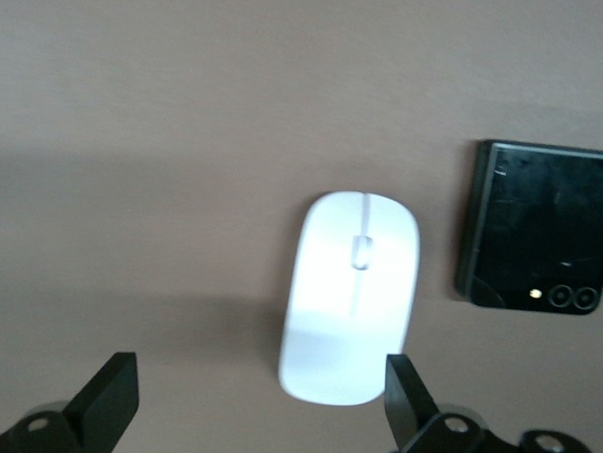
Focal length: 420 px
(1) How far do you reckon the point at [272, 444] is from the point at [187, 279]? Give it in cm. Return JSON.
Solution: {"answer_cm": 10.4}
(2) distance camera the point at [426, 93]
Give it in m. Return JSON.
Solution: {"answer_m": 0.205}
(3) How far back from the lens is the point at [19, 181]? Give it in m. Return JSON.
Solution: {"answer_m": 0.198}
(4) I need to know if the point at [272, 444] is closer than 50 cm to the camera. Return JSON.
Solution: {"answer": true}
